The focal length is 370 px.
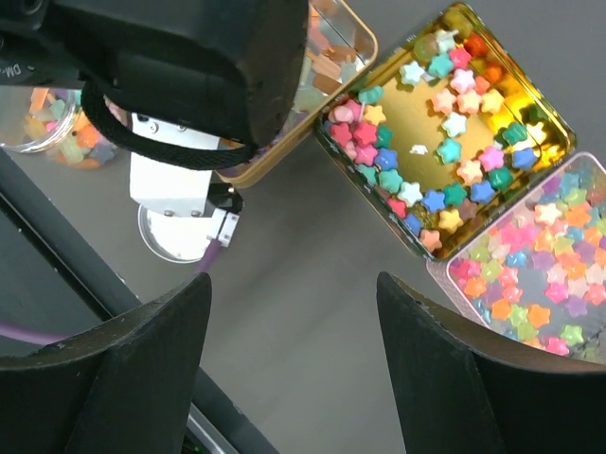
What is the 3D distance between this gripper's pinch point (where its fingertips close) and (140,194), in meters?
0.131

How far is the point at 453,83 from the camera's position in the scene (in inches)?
14.10

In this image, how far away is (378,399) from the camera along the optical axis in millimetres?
376

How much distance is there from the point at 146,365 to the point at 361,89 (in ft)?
1.074

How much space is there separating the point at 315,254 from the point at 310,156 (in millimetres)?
99

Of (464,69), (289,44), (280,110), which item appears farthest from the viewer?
(464,69)

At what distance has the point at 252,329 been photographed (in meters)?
0.372

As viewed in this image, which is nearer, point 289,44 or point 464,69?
point 289,44

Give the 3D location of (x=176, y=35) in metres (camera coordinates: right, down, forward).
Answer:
(-0.029, -0.045, 0.085)

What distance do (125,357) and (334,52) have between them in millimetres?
357

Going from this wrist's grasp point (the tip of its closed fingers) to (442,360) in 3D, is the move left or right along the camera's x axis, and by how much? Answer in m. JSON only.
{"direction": "right", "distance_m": 0.035}

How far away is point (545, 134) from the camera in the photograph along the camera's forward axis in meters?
0.351

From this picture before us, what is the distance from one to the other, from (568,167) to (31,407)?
43.1cm

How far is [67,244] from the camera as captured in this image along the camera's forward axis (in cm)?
37.3

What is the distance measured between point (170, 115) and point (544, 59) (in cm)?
41.0

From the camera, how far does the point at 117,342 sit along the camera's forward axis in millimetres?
78

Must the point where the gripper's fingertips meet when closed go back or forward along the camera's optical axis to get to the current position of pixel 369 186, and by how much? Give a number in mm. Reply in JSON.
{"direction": "forward", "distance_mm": 177}

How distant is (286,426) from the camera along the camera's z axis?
37.3cm

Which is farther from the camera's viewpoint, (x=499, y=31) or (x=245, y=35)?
(x=499, y=31)

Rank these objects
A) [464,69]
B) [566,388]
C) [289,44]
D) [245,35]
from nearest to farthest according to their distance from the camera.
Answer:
1. [566,388]
2. [245,35]
3. [289,44]
4. [464,69]

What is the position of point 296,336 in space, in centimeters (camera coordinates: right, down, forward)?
(-0.6, 10.7, 37.3)

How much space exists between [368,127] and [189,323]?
0.277 metres

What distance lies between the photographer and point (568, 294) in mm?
369

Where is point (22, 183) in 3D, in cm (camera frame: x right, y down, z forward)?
(-28.4, -4.7, 37.1)

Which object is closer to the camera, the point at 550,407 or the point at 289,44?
the point at 550,407

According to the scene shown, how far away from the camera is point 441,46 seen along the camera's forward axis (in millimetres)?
356

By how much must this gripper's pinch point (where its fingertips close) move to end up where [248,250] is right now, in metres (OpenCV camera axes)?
(-0.050, 0.000, 0.222)
